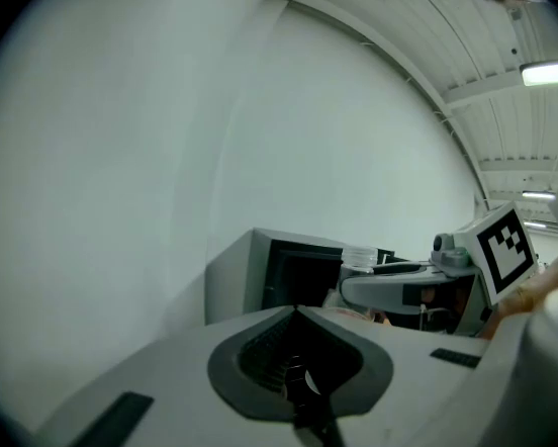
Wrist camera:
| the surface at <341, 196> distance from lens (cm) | 76.0 |
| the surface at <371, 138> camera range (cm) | 79.4 |
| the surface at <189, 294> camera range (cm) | 53.4 |
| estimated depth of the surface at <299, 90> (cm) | 65.7 |
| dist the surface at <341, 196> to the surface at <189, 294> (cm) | 83.9 |
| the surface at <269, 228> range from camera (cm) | 67.7 |
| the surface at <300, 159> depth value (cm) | 69.0 |
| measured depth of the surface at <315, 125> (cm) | 69.6 |
